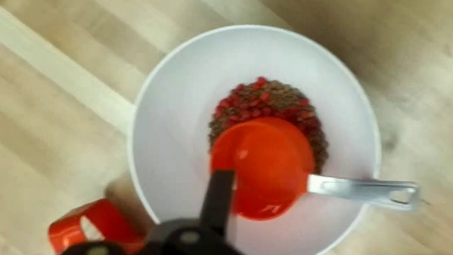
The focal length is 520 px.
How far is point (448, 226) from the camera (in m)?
0.427
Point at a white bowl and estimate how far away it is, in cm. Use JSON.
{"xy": [174, 102], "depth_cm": 37.8}
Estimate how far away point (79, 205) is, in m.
0.463
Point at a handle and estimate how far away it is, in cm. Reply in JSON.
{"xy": [368, 191], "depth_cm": 34.4}
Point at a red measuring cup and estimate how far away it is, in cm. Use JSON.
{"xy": [269, 162], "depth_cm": 37.6}
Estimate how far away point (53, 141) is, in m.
0.453
